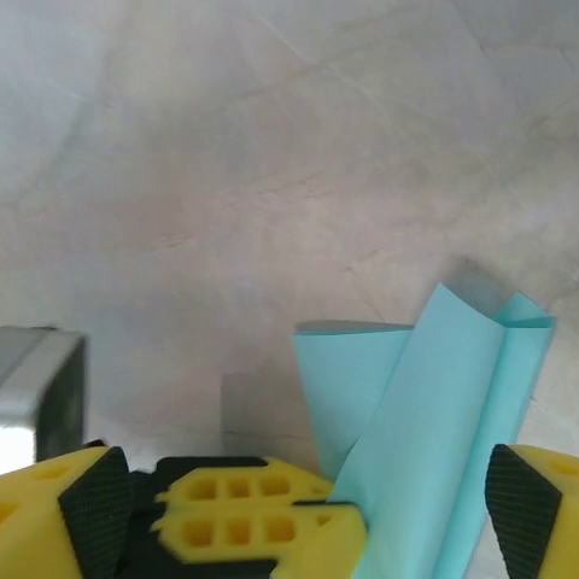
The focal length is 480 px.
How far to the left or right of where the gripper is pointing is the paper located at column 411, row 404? right by 31 mm
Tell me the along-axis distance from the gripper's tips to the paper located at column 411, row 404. 44 mm
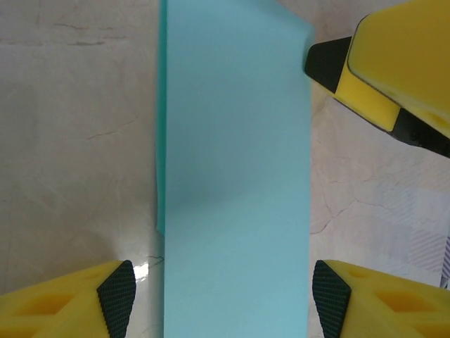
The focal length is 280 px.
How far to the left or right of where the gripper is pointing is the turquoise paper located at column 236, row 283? right by 7 mm
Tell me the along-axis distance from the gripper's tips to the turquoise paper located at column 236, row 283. 32 mm
